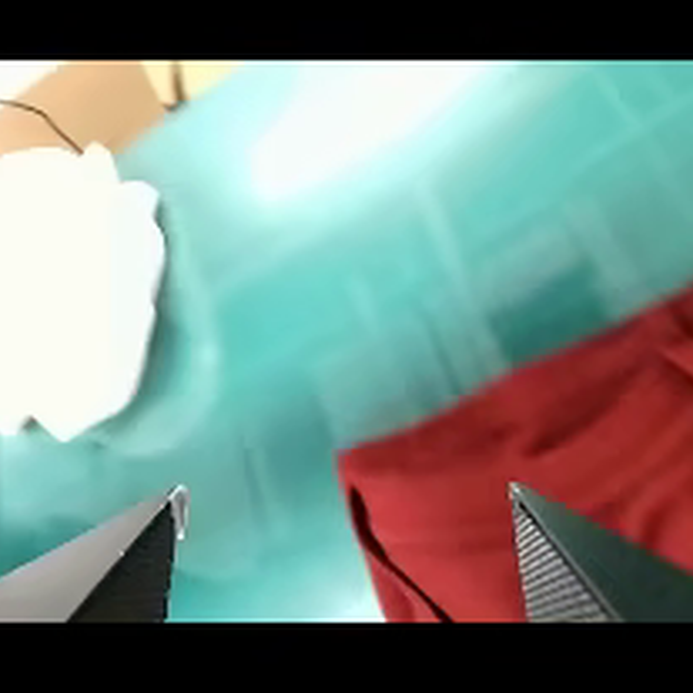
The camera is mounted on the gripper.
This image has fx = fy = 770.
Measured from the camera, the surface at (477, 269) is 39.1 centimeters away.
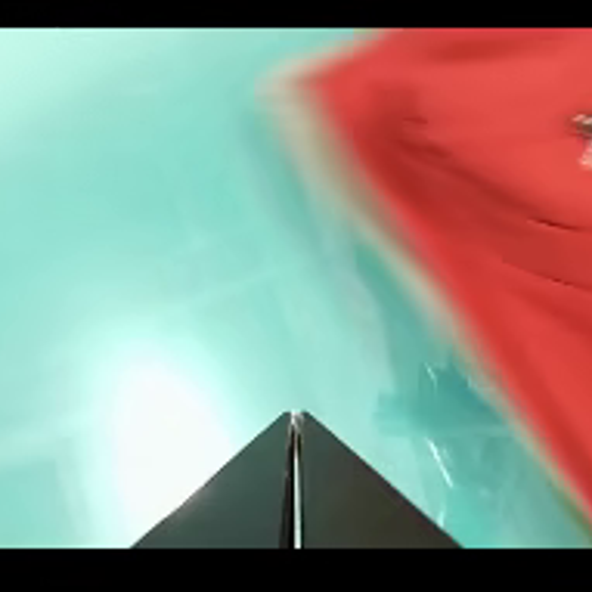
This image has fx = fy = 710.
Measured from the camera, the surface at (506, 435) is 39.7 centimeters away.
